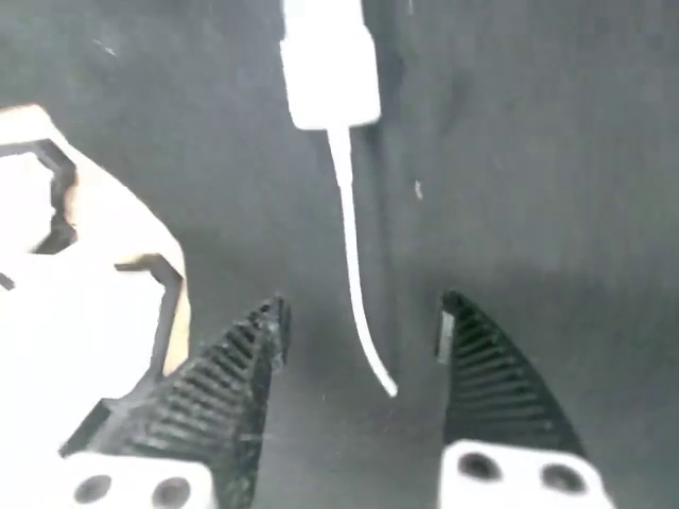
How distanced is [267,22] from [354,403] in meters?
0.143

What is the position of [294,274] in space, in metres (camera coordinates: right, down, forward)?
(-0.014, 0.009, 0.175)

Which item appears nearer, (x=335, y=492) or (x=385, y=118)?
(x=385, y=118)

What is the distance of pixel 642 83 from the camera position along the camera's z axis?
0.123 metres

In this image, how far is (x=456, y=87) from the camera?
0.133 meters

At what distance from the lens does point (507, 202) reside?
14.5 cm

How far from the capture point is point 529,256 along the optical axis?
5.97 inches

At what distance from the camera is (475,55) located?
0.422 feet

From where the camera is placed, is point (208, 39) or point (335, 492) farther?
point (335, 492)

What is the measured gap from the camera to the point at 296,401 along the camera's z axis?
0.204 metres

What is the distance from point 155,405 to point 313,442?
0.135 meters

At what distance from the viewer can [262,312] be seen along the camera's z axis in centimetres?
12.2

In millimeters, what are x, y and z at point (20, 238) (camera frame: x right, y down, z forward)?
(-119, -4, 185)

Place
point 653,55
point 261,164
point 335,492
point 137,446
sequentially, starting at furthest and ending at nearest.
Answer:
point 335,492 → point 261,164 → point 653,55 → point 137,446

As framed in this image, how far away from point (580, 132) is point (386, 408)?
123 millimetres

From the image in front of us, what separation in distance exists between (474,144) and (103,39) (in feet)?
0.385

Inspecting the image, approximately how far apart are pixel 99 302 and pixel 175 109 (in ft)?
0.272

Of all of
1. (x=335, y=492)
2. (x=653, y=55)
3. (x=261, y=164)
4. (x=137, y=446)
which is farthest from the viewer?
(x=335, y=492)

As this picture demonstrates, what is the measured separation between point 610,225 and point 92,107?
167mm

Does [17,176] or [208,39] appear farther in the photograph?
[17,176]

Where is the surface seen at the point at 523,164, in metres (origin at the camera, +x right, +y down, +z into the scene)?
(0.055, -0.024, 0.139)

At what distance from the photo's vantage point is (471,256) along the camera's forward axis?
0.511 feet

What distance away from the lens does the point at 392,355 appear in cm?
18.1
